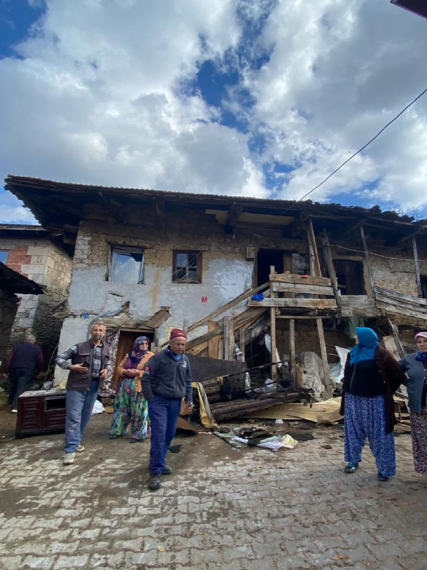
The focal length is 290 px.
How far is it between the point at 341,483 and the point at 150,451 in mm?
2151

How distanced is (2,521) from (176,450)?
7.25 feet

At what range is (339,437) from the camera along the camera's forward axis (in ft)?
16.6

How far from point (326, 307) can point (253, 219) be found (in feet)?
11.7

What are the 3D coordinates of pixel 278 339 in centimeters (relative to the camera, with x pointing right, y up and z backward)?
(216, -182, -978)

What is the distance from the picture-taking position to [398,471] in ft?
11.7

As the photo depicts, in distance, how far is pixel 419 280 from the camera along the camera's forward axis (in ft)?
32.9

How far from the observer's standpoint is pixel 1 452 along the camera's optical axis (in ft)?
13.9

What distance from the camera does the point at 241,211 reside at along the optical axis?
897cm

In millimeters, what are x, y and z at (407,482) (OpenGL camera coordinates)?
(2153, -2188, -3256)

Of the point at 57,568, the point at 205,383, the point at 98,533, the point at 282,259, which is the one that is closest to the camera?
the point at 57,568

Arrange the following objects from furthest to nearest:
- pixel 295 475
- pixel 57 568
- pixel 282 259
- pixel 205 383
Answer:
pixel 282 259
pixel 205 383
pixel 295 475
pixel 57 568

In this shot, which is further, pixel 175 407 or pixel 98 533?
pixel 175 407

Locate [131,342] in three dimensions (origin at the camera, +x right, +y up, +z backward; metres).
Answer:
(-2.47, -1.73, -8.84)

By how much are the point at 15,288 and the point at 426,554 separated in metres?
11.1

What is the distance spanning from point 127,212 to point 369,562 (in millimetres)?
9284

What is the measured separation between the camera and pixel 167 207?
9.37 metres

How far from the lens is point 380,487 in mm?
3154

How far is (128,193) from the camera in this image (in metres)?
8.33

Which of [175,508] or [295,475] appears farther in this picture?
[295,475]

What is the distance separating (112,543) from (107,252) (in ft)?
25.6

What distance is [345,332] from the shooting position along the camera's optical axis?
990 cm

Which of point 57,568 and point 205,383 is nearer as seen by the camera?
point 57,568
